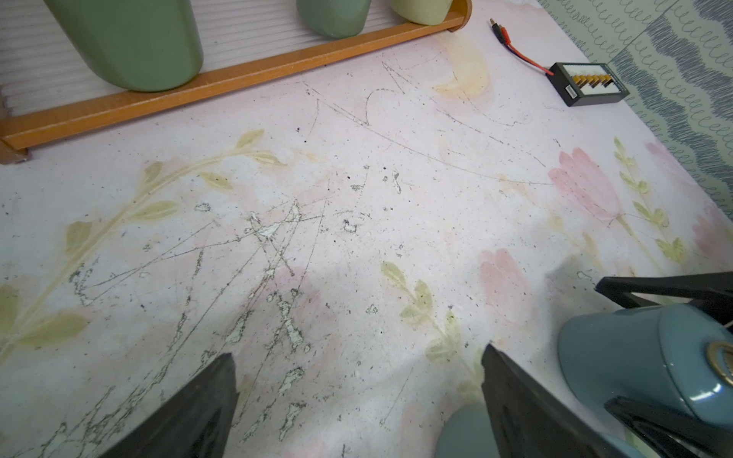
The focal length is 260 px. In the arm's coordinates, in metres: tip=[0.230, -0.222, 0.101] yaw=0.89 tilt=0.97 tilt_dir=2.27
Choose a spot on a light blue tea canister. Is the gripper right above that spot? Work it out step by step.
Light blue tea canister: at (655, 355)
Spot straight below the gripper: (326, 366)
Offset right in the image ≈ 0.195 m
Offset up in the image ≈ 0.004 m
Image right, in the arm's axes = (cos(yaw), sin(yaw)) = (cos(0.89), sin(0.89)) = (0.629, 0.777)
Image up, in the arm's axes = (-sin(yaw), cos(yaw)) = (-0.777, 0.629)
Move = offset right × image right + offset up × image up = 0.195 × (0.629, 0.777) + 0.004 × (-0.777, 0.629) = (0.120, 0.154) m
New position = tip + move = (0.230, -0.222) + (0.120, 0.154) = (0.350, -0.068) m
Distance to move = √(0.120² + 0.154²) = 0.195 m
Lined up (within 0.02 m)? 0.195 ≥ 0.02, so no
